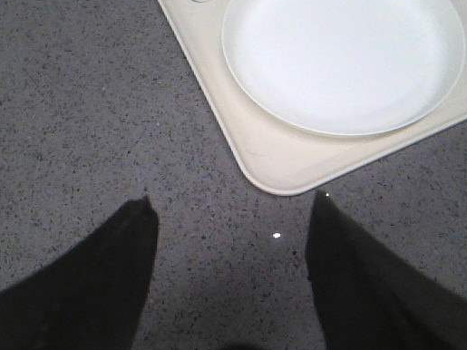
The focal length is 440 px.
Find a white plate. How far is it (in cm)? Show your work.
Pixel: (343, 42)
Opposite edges: (222, 42), (464, 42)
Size in pixels = 464 - 222 = 242 px
Physical size ≈ 18.5 cm
Depth = focal length × physical size / size in pixels = 440 × 18.5 / 242 = 33.6 cm
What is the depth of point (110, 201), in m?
0.31
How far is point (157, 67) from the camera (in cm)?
36.3
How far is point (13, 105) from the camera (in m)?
0.35
